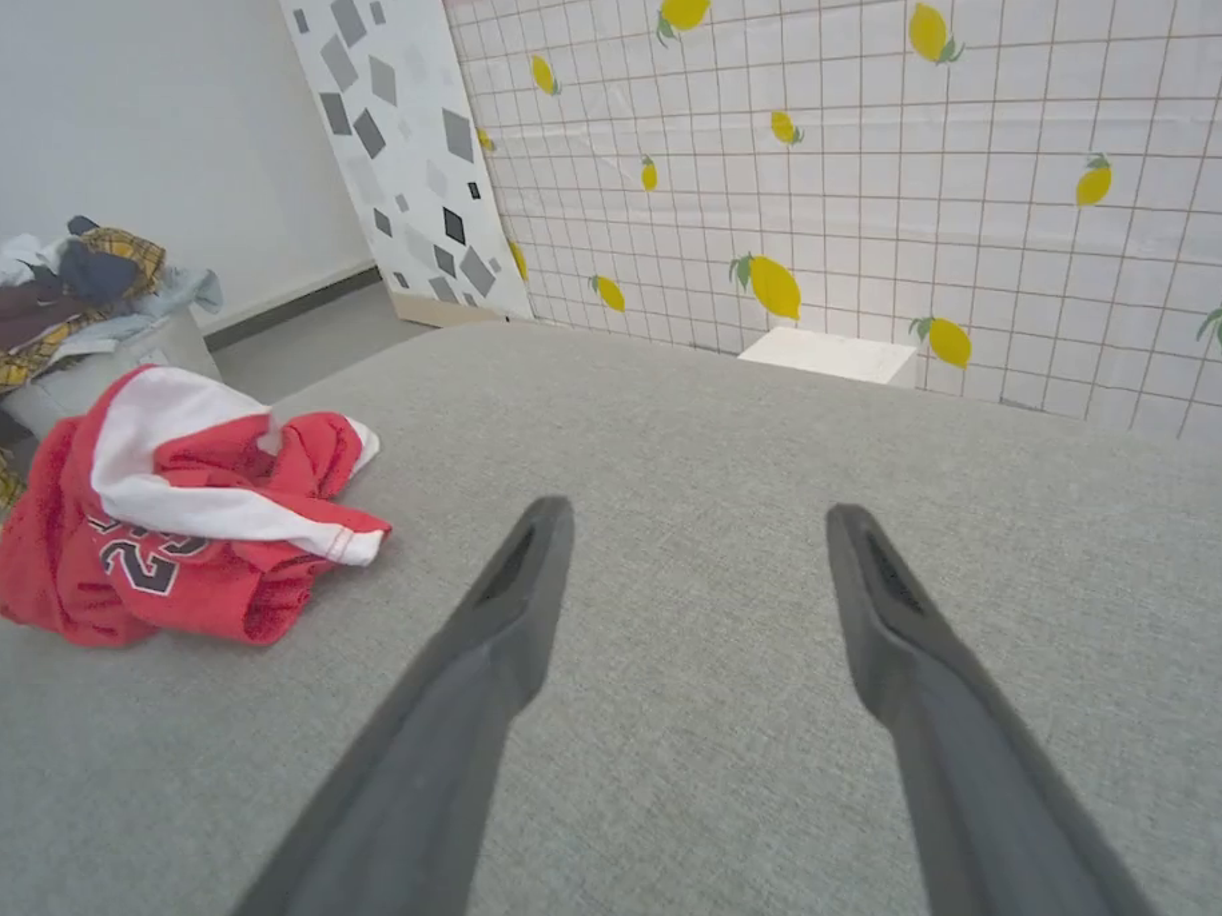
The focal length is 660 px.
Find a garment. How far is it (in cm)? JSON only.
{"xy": [166, 513], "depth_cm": 27.0}
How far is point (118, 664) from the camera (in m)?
0.282
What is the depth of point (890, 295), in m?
0.869
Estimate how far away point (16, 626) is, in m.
0.322
